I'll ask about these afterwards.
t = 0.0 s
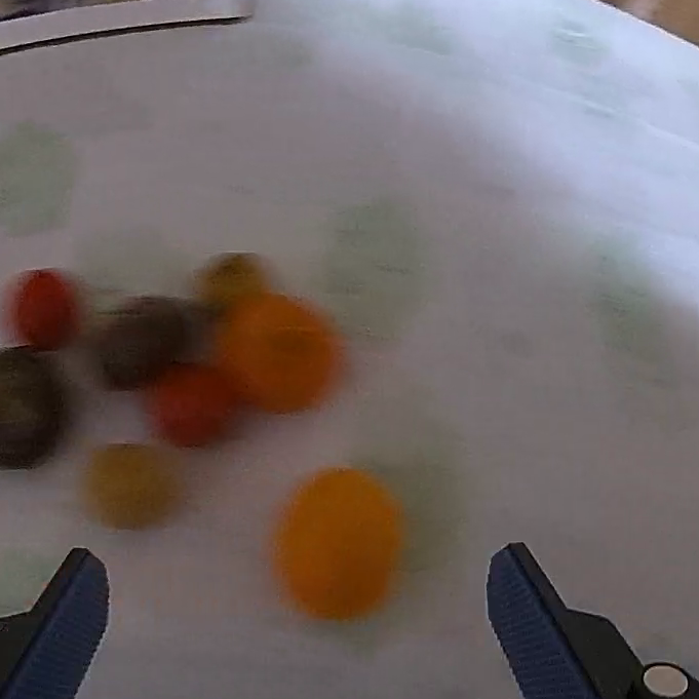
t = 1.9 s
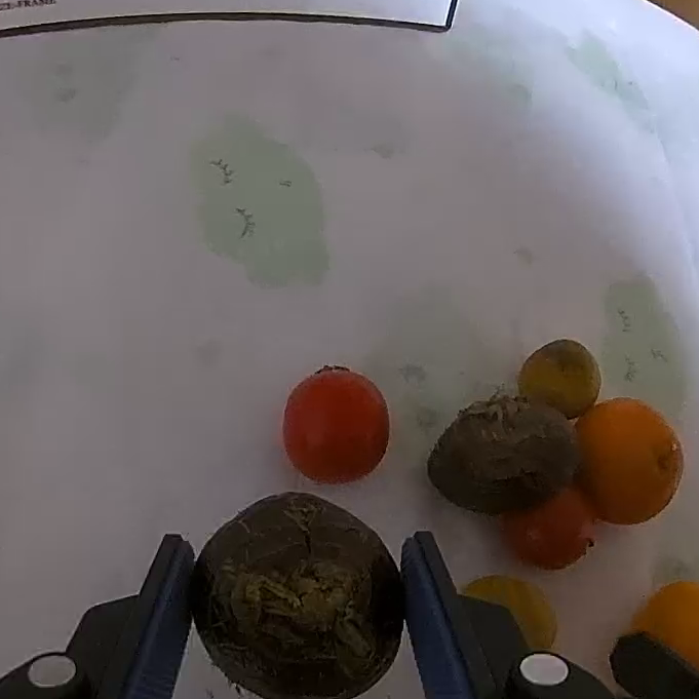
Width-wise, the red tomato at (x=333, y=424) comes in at 0.028 m.
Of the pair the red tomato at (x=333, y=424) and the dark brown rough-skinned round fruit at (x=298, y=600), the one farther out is the red tomato.
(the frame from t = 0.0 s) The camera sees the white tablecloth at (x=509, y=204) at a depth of 0.272 m.
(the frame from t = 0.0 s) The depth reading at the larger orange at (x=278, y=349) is 0.192 m.
